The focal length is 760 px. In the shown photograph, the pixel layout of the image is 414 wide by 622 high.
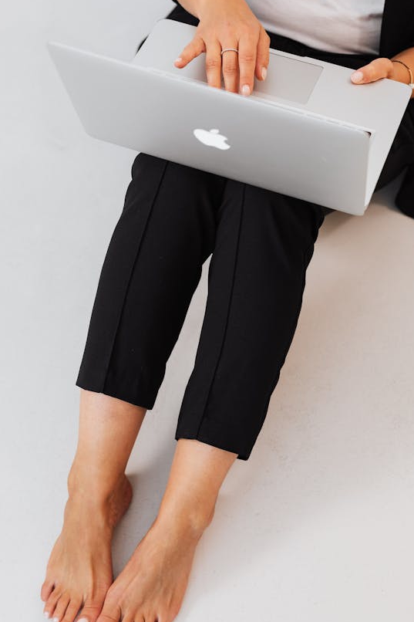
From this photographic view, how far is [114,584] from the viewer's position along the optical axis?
107 cm

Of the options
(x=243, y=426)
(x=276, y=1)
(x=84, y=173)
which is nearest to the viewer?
(x=243, y=426)

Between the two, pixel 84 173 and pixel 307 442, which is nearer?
pixel 307 442

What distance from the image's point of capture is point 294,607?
1.11 m

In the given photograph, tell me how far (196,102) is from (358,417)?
0.63 meters

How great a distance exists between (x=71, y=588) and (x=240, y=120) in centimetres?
69

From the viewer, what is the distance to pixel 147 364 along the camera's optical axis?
1076 millimetres

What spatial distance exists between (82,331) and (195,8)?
1.89ft

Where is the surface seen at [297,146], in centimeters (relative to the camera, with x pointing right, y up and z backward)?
(11, 19, -89)

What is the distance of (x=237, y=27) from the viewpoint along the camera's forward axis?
1.04 metres

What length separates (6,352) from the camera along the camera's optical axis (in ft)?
4.38

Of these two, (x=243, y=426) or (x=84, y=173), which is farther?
(x=84, y=173)

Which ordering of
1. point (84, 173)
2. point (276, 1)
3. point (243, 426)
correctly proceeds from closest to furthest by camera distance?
point (243, 426) < point (276, 1) < point (84, 173)

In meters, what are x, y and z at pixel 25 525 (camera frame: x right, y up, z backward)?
(-0.28, -0.33, -1.17)

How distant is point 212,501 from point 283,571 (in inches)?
6.4

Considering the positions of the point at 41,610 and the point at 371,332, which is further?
the point at 371,332

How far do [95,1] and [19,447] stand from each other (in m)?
1.17

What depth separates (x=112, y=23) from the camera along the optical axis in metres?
1.82

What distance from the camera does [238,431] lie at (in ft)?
3.40

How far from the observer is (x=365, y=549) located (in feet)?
3.79

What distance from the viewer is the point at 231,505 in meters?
1.19

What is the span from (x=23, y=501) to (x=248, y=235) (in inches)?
21.4

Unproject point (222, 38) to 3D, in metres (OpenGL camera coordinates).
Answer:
(0.02, 0.37, -1.02)
